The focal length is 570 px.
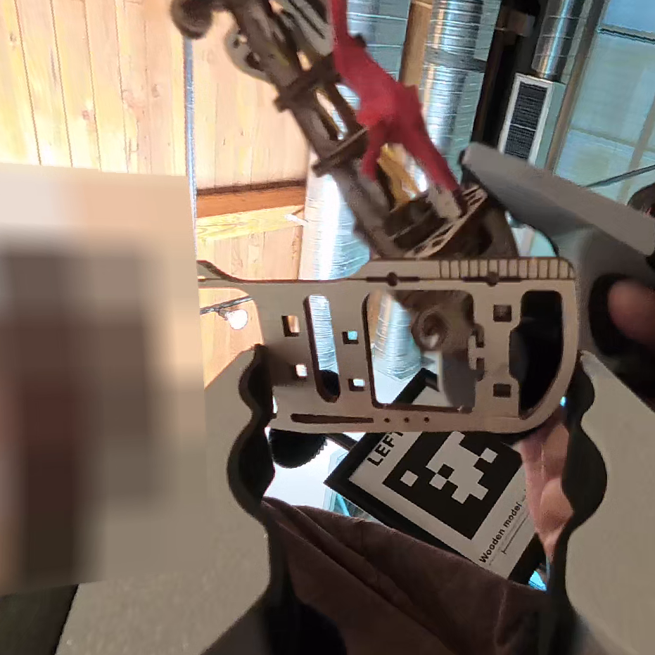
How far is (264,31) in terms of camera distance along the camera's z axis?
0.154m

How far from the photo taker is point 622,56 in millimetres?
4742

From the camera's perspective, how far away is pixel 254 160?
3.657m

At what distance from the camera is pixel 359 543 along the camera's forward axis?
1.439 feet

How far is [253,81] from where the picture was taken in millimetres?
3475

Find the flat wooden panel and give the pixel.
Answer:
(407,340)

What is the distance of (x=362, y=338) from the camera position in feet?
0.441

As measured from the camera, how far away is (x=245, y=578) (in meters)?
0.073

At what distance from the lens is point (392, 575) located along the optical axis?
41.4cm
